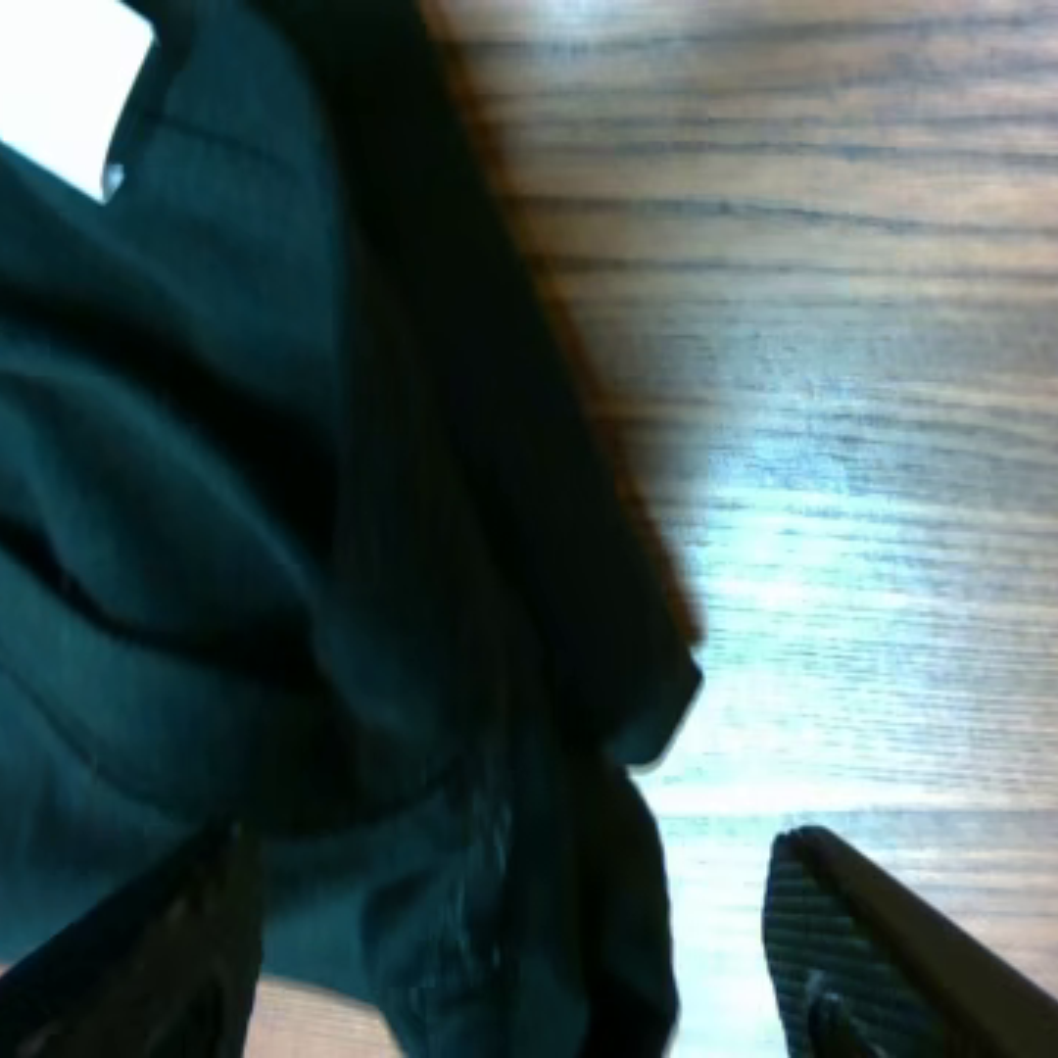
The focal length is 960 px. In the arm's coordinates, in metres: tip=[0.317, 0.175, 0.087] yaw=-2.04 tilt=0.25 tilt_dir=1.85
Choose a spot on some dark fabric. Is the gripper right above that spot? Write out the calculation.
Dark fabric: at (145, 459)
Going straight down, the gripper lands at: (613, 426)
Offset right in the picture ≈ -0.085 m
Offset up in the picture ≈ -0.009 m
Picture right, in the arm's axes = (cos(yaw), sin(yaw)) = (cos(-2.04), sin(-2.04)) = (-0.452, -0.892)
Picture up, in the arm's axes = (-sin(yaw), cos(yaw)) = (0.892, -0.452)
Move = offset right × picture right + offset up × picture up = -0.085 × (-0.452, -0.892) + (-0.009) × (0.892, -0.452) = (0.030, 0.080) m
New position = tip + move = (0.317, 0.175) + (0.030, 0.080) = (0.347, 0.255) m
Distance to move = √(0.030² + 0.080²) = 0.085 m
Lined up (within 0.02 m)? 0.085 ≥ 0.02, so no
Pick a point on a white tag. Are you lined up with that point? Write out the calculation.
White tag: at (27, 63)
Going straight down, the gripper lands at: (613, 426)
Offset right in the picture ≈ -0.096 m
Offset up in the picture ≈ 0.058 m
Picture right, in the arm's axes = (cos(yaw), sin(yaw)) = (cos(-2.04), sin(-2.04)) = (-0.452, -0.892)
Picture up, in the arm's axes = (-sin(yaw), cos(yaw)) = (0.892, -0.452)
Move = offset right × picture right + offset up × picture up = -0.096 × (-0.452, -0.892) + 0.058 × (0.892, -0.452) = (0.095, 0.059) m
New position = tip + move = (0.317, 0.175) + (0.095, 0.059) = (0.412, 0.234) m
Distance to move = √(0.095² + 0.059²) = 0.112 m
Lined up (within 0.02 m)? 0.112 ≥ 0.02, so no
